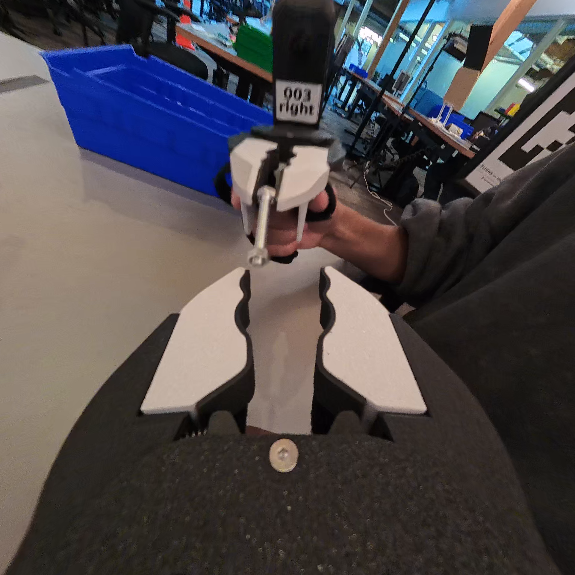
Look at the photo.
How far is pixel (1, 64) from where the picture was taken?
Maybe 42 centimeters.
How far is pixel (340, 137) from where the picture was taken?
Maybe 399 centimeters.
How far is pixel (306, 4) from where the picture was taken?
Maybe 17 centimeters.
